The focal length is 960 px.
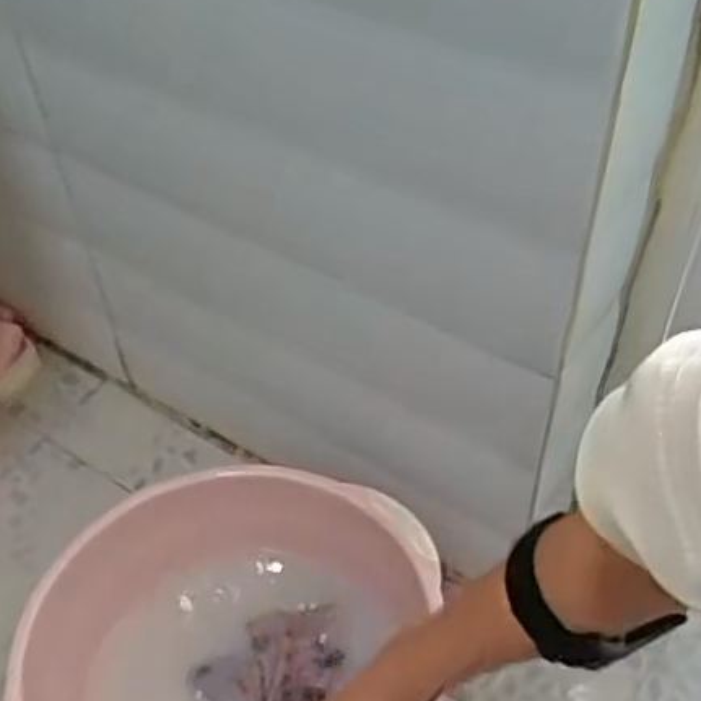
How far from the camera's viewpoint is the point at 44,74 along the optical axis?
0.732m

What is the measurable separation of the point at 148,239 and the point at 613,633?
0.493 meters

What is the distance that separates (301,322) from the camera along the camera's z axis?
71.9 cm

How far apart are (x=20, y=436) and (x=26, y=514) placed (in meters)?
0.093

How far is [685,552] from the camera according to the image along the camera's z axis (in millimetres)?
288

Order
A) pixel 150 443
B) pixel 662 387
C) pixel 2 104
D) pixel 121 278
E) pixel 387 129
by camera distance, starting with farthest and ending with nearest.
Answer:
pixel 150 443, pixel 121 278, pixel 2 104, pixel 387 129, pixel 662 387

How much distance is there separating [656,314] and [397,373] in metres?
0.182

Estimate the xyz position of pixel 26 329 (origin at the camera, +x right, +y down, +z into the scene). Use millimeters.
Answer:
(-358, -23, 1051)

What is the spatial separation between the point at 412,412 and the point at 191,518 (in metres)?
0.210

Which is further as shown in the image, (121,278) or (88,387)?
(88,387)

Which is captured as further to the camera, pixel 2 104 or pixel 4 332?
pixel 4 332

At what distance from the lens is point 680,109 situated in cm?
54.6

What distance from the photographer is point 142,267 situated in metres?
0.829

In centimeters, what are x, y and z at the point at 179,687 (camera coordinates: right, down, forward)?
(-13.3, 26.2, 72.7)

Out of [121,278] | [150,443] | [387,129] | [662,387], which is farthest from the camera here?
[150,443]

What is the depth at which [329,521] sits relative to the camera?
31.02 inches

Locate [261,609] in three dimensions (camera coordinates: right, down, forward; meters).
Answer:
(-0.075, 0.216, 0.787)

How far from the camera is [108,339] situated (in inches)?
37.66

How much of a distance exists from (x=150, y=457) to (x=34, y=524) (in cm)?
12.8

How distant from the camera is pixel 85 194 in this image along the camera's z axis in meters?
0.798

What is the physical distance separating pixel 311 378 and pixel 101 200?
229 mm

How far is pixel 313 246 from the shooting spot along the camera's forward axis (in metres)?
0.645

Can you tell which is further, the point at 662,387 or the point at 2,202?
the point at 2,202
